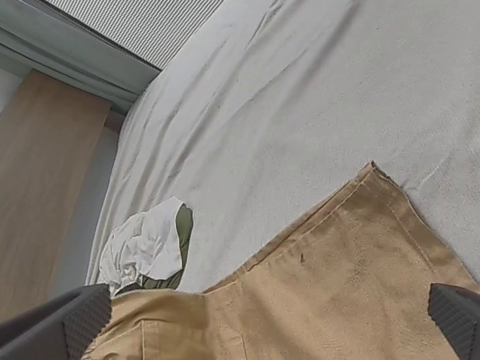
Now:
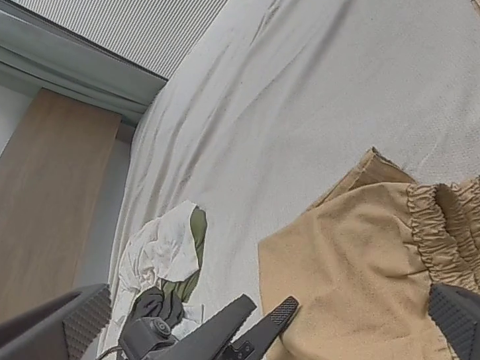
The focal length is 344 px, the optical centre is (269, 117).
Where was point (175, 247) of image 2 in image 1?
[159, 244]
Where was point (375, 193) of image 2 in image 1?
[373, 208]
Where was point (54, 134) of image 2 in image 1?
[42, 117]
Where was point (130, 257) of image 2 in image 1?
[112, 250]
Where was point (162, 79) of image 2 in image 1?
[155, 69]
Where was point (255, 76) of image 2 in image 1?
[252, 75]
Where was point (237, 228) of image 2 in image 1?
[224, 231]
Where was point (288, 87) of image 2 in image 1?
[287, 90]
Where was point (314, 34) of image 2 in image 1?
[317, 37]
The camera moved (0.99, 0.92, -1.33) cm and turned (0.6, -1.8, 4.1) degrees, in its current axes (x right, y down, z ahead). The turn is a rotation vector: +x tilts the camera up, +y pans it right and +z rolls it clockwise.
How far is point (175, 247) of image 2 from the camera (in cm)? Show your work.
Same point in image 1: (159, 244)
Lens distortion: too large to triangulate
Estimated depth ≈ 61.1 cm
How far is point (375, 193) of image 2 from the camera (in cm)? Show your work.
Same point in image 1: (373, 208)
Lens distortion: too large to triangulate
Estimated depth ≈ 28.4 cm
